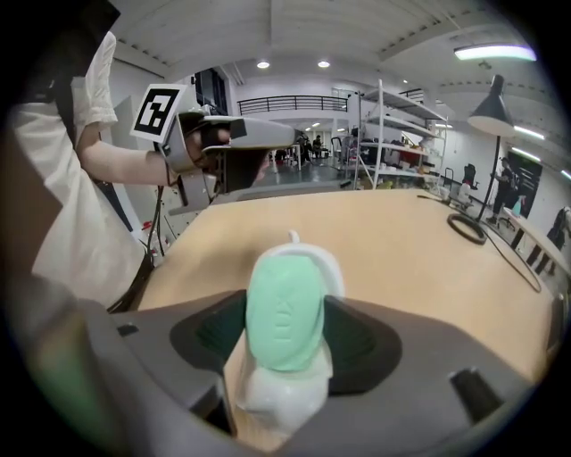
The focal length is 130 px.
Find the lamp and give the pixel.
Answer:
[494,98]

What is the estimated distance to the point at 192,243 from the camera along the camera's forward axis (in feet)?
0.955

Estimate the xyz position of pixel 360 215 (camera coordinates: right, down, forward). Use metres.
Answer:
(0.203, -0.031, 0.331)

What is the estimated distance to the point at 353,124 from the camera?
6.057 meters

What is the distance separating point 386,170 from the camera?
1.892 metres

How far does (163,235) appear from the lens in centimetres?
131.2

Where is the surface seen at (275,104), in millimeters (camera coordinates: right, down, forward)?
(-531, -6789, 5939)

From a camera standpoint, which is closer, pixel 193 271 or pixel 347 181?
pixel 193 271

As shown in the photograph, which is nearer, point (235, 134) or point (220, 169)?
point (235, 134)

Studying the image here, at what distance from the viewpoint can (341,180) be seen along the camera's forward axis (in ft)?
8.530

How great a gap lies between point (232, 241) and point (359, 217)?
1.050ft

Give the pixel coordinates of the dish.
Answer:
[277, 394]

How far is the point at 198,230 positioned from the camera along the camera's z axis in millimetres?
336

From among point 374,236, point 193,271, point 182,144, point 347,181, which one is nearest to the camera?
point 182,144

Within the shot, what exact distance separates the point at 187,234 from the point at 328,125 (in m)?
9.363

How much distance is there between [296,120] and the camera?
655.3cm

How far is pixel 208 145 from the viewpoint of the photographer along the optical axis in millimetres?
126

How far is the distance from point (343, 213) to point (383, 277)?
207 mm

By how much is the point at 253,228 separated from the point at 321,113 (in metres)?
9.174
